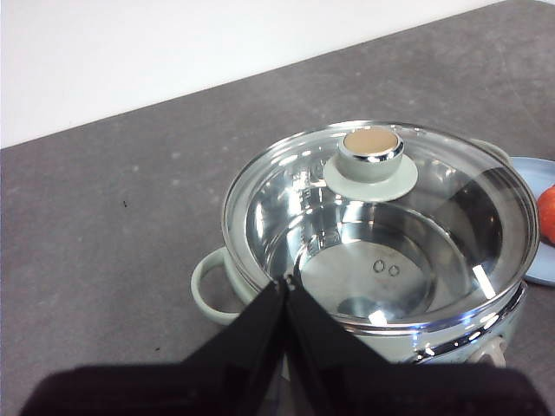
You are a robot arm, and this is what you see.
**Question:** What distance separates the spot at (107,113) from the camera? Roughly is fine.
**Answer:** roughly 0.75 m

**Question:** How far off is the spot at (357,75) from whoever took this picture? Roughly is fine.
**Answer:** roughly 0.76 m

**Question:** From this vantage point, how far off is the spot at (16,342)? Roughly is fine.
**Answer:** roughly 0.42 m

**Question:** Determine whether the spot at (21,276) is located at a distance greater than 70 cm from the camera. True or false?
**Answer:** false

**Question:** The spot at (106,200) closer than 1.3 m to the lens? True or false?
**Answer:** true

